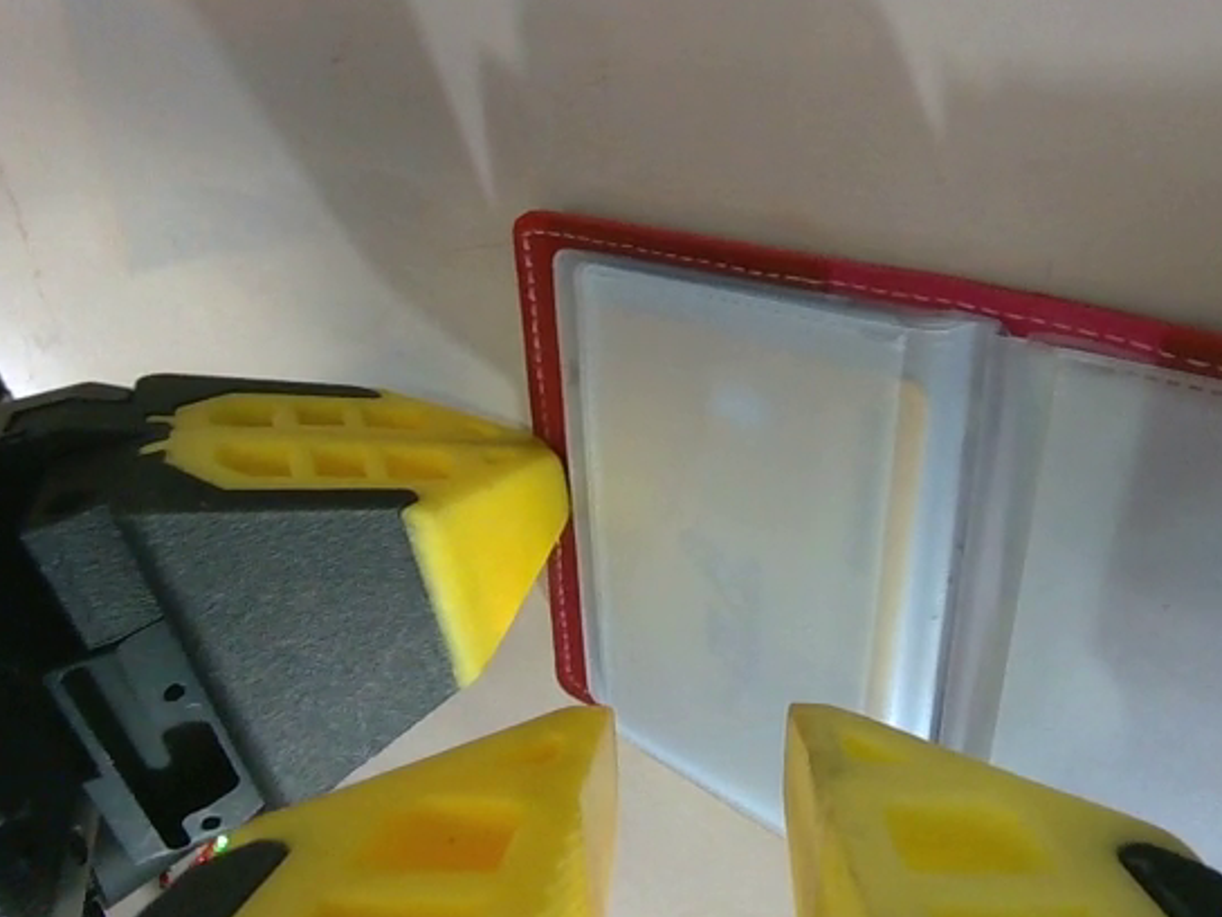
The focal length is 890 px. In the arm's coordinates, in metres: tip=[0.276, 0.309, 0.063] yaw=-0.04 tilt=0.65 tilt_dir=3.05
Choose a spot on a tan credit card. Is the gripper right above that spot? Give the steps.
Tan credit card: pixel (899, 524)
Spot straight below the gripper: (859, 598)
Offset right in the picture ≈ 0.004 m
Offset up in the picture ≈ 0.013 m
Picture right, in the arm's axes = (cos(yaw), sin(yaw)) = (cos(-0.04), sin(-0.04)) = (0.999, -0.040)
Picture up, in the arm's axes = (-sin(yaw), cos(yaw)) = (0.040, 0.999)
Move = offset right × picture right + offset up × picture up = 0.004 × (0.999, -0.040) + 0.013 × (0.040, 0.999) = (0.005, 0.013) m
Goal = tip + move = (0.276, 0.309) + (0.005, 0.013) = (0.281, 0.322) m
Length of the move = √(0.005² + 0.013²) = 0.014 m
Lined up (within 0.02 m)? 0.014 < 0.02, so yes
